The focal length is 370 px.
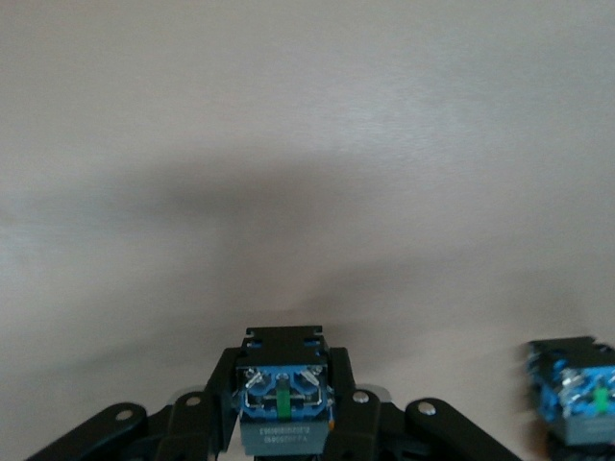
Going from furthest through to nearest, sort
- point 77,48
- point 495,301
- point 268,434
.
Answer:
point 495,301
point 77,48
point 268,434

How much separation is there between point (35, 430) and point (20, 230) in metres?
0.11

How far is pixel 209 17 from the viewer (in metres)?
0.16

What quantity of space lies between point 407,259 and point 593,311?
100 mm

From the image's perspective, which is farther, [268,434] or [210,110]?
[210,110]

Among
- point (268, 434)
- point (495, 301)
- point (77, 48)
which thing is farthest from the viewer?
point (495, 301)

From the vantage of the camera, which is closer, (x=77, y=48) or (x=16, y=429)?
(x=77, y=48)

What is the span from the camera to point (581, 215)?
0.18 metres

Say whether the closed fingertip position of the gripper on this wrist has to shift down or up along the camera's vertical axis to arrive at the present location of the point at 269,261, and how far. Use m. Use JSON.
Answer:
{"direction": "up", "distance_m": 0.045}

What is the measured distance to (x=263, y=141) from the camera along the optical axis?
0.17 m

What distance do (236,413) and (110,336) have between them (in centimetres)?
8.8

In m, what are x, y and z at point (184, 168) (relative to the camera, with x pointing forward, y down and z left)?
(0.173, -0.030, 0.059)

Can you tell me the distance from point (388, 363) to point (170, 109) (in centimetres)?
16.3

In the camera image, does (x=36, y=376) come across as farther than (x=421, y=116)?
Yes

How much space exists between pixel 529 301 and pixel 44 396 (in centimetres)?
25.6

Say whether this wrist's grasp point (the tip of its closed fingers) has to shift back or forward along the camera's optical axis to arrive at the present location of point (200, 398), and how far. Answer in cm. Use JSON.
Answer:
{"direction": "back", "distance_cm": 4.7}

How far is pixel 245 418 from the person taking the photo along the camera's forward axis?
0.425 feet

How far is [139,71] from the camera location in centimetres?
16.5

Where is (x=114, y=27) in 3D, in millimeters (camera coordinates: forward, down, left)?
(162, -90, 86)

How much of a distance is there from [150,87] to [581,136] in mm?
200

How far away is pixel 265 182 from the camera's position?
17.5 centimetres

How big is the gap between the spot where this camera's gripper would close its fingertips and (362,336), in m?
0.05

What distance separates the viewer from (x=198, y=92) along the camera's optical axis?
0.17 m

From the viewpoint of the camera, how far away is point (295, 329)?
0.507 feet

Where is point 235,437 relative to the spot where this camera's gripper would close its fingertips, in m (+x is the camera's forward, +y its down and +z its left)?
(0.033, 0.050, 0.029)

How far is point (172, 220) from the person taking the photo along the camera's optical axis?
0.18 m

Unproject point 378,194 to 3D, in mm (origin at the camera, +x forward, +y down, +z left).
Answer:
(176, -18, -32)
